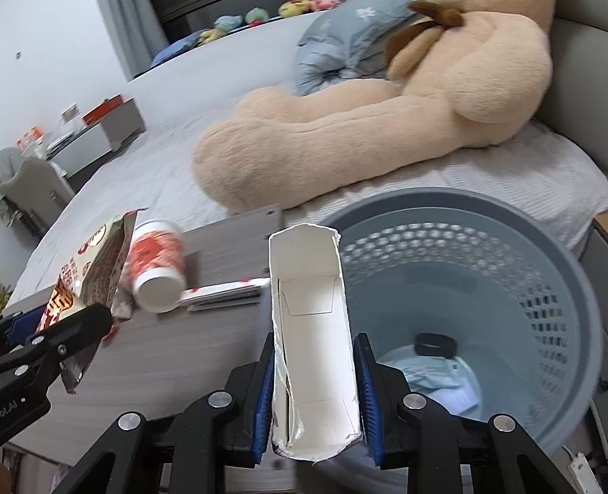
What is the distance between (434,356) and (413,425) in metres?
0.37

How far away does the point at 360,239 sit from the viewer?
297mm

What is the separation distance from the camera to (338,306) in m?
0.10

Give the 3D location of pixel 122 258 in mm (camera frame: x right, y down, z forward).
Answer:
(-96, 4, 138)

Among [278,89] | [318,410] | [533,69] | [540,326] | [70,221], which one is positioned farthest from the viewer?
[70,221]

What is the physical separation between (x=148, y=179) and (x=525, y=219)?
1.04 m

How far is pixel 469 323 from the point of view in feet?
1.09

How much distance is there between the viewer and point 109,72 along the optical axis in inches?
53.49

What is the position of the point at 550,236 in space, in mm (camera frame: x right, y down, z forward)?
(206, -15, 189)

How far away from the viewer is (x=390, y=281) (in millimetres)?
338

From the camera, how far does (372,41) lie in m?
0.81

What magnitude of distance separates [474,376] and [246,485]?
0.34m

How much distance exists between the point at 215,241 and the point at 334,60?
91.1 cm

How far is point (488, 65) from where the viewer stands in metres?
0.36

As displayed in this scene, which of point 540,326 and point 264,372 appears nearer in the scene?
point 264,372

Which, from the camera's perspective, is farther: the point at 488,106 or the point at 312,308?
the point at 488,106

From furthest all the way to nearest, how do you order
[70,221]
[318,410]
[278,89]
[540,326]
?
[70,221]
[278,89]
[540,326]
[318,410]

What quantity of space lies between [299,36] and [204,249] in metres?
1.58

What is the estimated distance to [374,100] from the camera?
68.3 centimetres

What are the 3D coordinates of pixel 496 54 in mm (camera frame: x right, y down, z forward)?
(319, -342, 353)

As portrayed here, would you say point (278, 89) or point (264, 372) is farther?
point (278, 89)

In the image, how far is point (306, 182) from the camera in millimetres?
493

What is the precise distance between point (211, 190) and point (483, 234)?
39.4 centimetres
